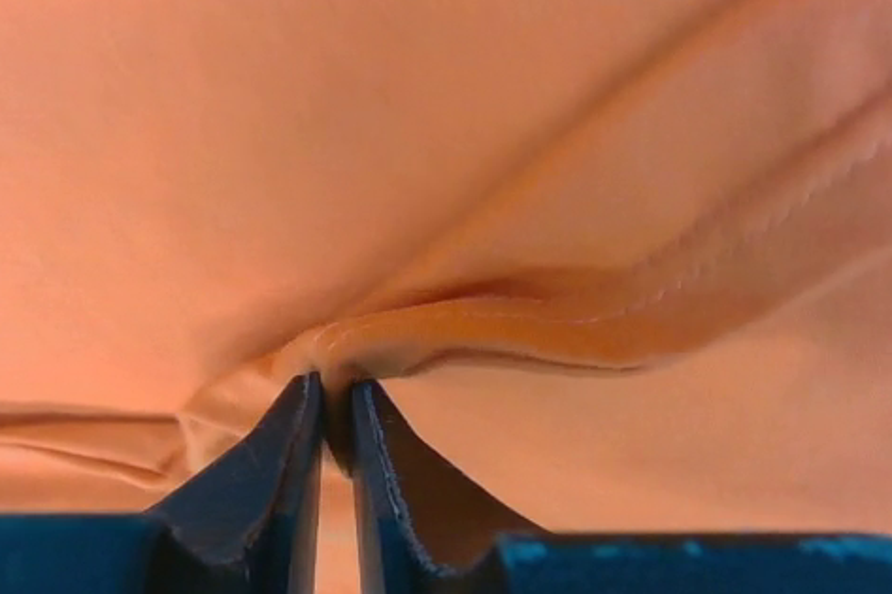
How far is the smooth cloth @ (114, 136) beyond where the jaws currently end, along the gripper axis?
4 centimeters

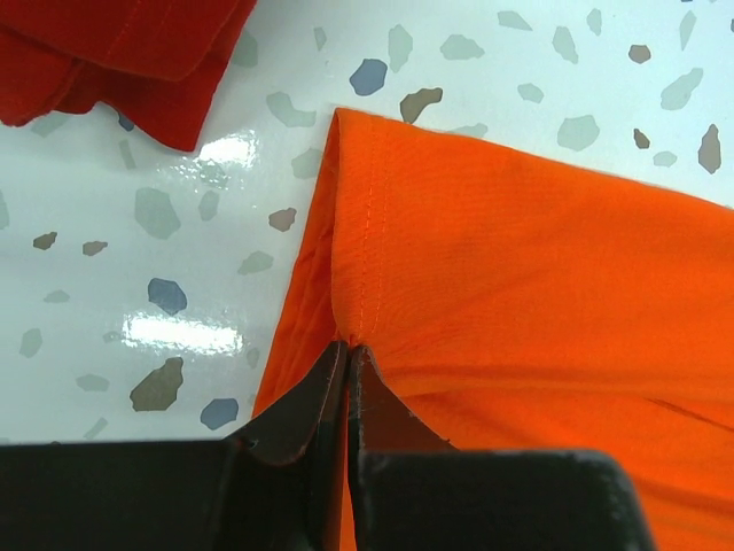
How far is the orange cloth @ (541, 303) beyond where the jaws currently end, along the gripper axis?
3 centimeters

